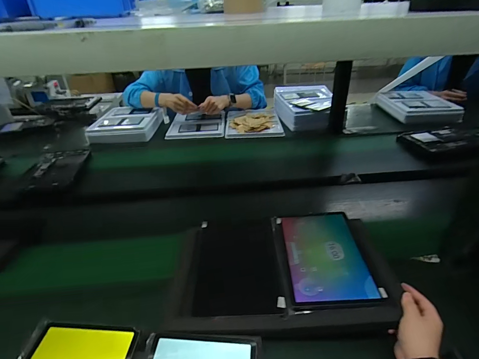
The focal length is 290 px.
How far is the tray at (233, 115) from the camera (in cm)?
133.4
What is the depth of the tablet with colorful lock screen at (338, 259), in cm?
61.3
